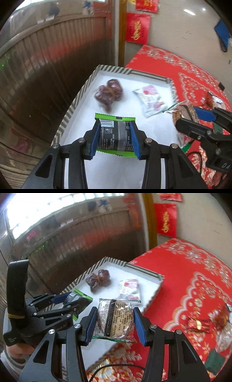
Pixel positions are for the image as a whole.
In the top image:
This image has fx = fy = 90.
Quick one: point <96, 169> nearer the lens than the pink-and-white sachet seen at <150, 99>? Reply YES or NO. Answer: YES
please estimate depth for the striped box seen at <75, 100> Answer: 17 centimeters
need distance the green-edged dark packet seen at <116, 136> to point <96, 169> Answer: 8 centimeters
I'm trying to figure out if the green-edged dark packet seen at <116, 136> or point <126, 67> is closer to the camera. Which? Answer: The green-edged dark packet seen at <116, 136>
